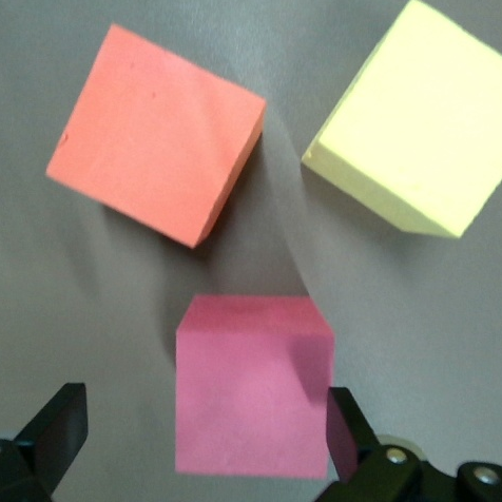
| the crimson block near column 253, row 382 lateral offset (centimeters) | right 2 |
